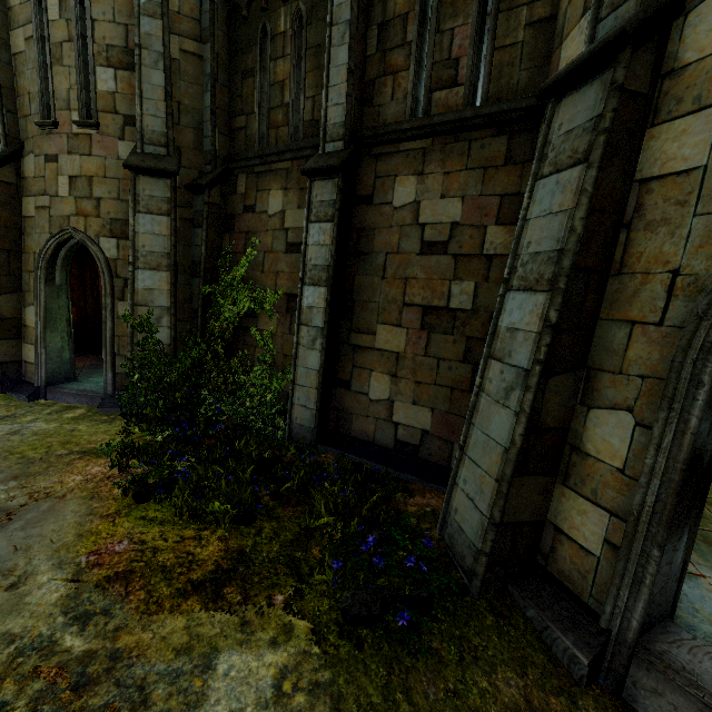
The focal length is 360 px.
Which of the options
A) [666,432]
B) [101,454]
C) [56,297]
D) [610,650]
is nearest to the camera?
[666,432]

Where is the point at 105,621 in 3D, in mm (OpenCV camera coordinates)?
(-2219, 2347, 3148)

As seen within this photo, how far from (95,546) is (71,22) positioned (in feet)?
33.4

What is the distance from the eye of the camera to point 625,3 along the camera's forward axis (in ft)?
10.7

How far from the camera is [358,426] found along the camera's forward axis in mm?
6816

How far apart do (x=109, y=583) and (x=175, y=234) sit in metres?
6.66

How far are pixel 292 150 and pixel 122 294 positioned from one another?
501cm

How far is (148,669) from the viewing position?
9.16ft

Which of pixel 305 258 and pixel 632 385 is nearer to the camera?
pixel 632 385

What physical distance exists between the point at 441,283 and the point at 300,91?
4.99 metres

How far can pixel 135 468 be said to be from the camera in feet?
18.5

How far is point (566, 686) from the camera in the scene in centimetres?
315

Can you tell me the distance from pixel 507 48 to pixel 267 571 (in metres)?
7.69

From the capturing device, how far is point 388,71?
622cm

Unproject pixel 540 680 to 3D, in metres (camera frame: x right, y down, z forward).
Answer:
(1.63, 2.87, 3.15)

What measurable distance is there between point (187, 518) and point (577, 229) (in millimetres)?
5380

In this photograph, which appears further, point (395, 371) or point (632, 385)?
point (395, 371)

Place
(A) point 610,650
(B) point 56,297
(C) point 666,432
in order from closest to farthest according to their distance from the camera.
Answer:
(C) point 666,432 < (A) point 610,650 < (B) point 56,297

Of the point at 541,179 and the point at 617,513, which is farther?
the point at 541,179

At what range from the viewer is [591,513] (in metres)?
3.47

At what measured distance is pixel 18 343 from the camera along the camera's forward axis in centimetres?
888

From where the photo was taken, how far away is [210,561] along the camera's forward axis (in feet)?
12.8

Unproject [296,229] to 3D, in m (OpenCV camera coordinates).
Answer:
(-1.25, -2.65, 7.47)
